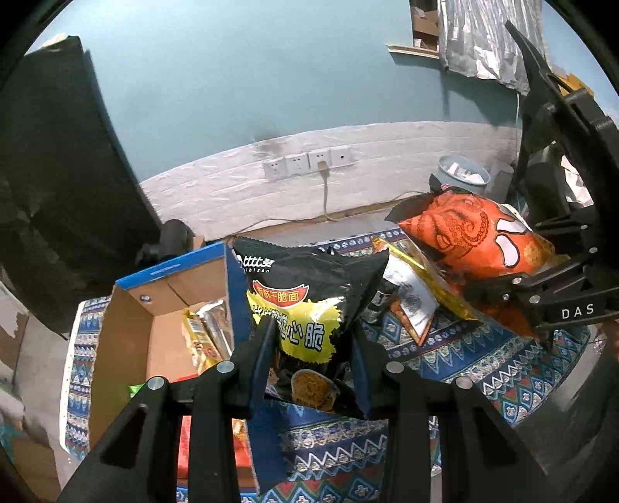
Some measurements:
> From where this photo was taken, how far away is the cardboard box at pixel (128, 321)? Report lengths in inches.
about 12.2 inches
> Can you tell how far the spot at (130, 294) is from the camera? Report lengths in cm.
about 33.5 centimeters
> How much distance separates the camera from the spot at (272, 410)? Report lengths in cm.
about 25.2 centimeters
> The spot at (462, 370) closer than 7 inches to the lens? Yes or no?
no
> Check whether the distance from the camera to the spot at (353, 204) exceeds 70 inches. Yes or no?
no
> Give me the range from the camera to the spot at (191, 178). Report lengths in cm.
about 78.8 centimeters
